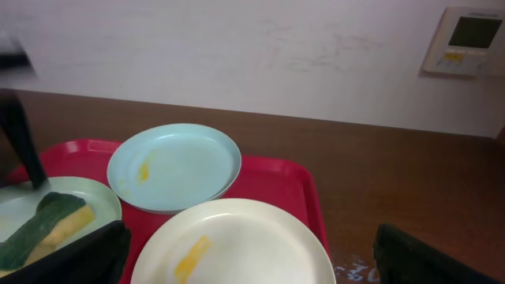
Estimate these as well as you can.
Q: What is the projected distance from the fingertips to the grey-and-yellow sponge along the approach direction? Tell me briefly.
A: That'd be 14.0 cm.
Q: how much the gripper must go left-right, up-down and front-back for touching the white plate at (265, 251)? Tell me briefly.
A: It's 1.6 cm to the right, 15.5 cm down and 13.3 cm forward.
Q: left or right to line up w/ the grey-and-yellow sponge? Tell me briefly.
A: Confirmed: left.
